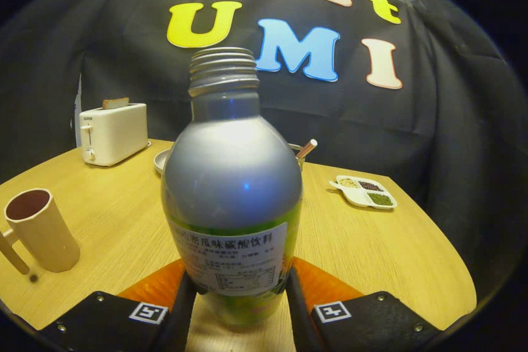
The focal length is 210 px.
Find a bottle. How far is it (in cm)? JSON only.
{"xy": [232, 194], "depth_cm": 6.8}
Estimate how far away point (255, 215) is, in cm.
7.0
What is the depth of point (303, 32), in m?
0.542
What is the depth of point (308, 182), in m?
0.465
